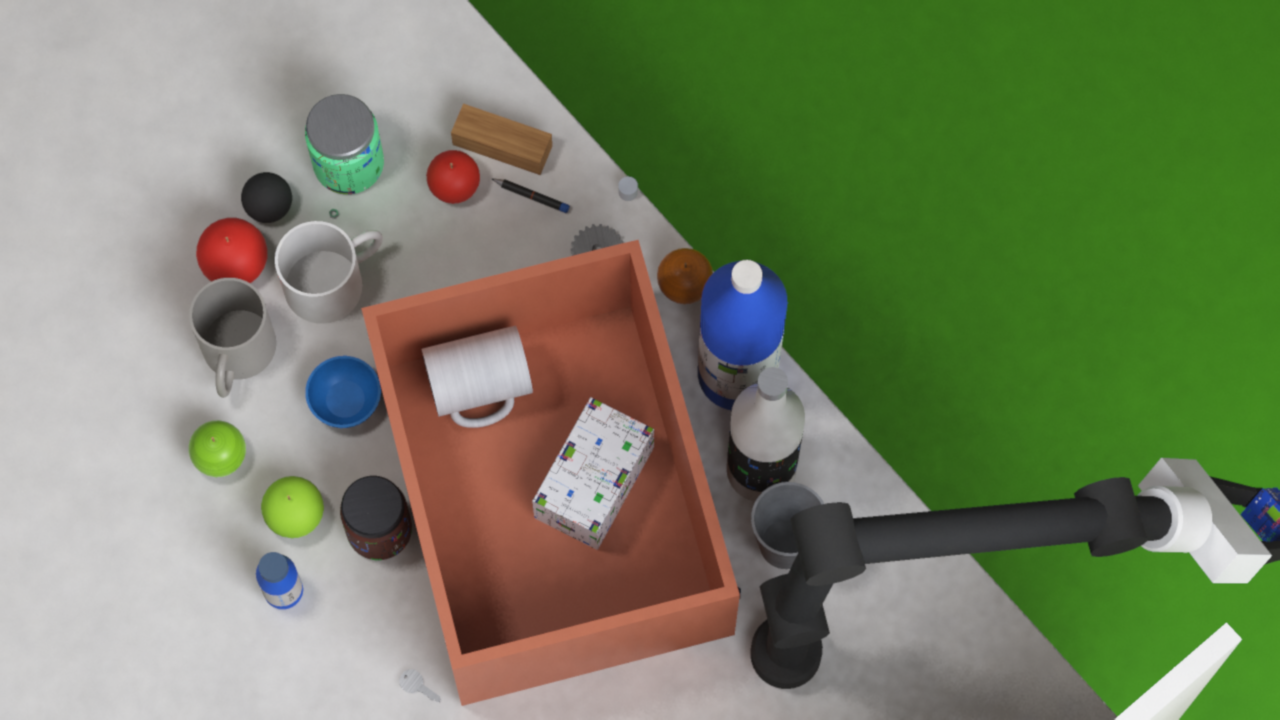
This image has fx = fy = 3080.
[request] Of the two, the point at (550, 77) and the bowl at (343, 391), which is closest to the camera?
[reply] bowl at (343, 391)
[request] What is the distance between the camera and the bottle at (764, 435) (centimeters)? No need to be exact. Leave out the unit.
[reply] 313
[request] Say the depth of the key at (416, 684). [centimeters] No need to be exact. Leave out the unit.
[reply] 326
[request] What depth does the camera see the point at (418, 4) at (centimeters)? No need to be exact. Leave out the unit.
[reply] 352
